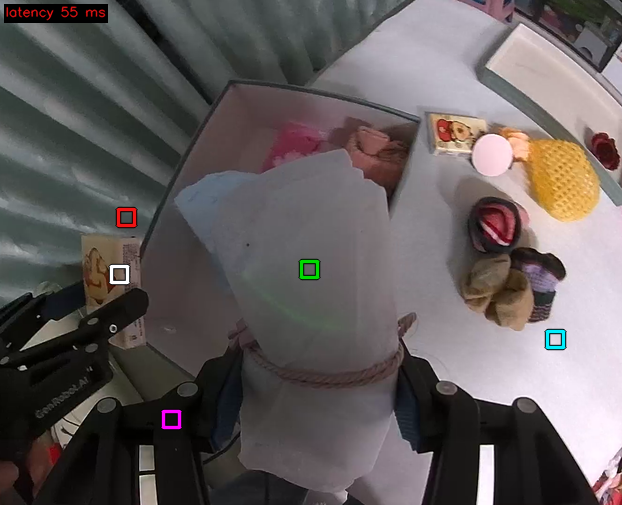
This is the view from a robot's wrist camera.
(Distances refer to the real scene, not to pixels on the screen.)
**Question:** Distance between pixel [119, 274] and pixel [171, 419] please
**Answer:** Close to 4.8 in.

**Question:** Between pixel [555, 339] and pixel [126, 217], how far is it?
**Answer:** Estimated: 41.3 in.

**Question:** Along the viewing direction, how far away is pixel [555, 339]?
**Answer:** I'd say 9.3 in.

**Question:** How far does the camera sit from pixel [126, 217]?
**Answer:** It's roughly 30.6 in from the lens.

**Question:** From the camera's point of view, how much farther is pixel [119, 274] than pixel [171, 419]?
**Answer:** Roughly 3.4 in.

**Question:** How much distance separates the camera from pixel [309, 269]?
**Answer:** The depth is 3.2 in.

